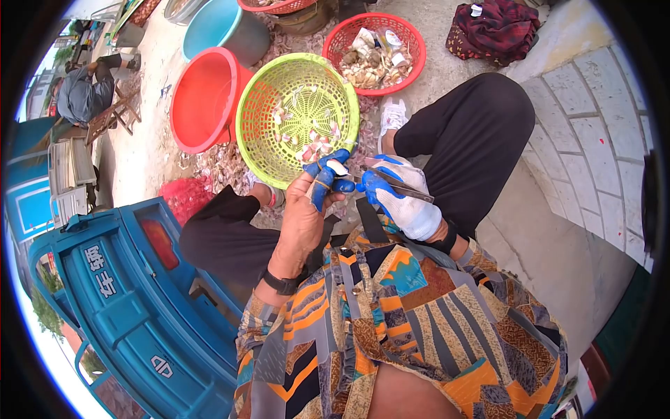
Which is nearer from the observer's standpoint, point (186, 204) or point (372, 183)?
point (372, 183)

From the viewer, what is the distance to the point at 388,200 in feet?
0.871

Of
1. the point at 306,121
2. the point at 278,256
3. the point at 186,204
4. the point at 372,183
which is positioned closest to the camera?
the point at 372,183

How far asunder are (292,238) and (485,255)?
12.51 inches

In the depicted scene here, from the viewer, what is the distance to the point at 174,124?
0.635 m

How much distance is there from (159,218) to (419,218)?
84.9 cm

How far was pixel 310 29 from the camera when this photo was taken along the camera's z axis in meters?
0.683

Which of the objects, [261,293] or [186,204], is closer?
[261,293]

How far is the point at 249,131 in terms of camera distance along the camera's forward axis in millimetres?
562

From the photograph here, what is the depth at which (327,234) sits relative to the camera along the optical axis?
1.518 feet

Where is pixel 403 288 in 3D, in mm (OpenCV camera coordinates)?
(86, 100, 240)

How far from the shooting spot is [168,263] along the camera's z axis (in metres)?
0.552

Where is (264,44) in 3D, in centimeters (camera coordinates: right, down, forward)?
(-32.2, -75.9, 75.7)

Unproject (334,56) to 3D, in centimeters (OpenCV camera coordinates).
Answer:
(0.6, -55.2, 65.4)

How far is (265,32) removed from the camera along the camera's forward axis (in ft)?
2.332

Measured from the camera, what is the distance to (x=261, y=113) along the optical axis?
1.894 ft

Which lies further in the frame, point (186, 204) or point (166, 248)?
point (186, 204)

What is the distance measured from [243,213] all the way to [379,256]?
507 millimetres

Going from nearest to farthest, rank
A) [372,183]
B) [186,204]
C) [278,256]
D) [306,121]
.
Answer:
[372,183] → [278,256] → [306,121] → [186,204]

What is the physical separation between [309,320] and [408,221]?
0.188 metres

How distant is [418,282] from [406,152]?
0.375 m

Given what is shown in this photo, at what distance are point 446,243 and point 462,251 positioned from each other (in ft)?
0.120

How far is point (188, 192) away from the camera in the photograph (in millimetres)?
928
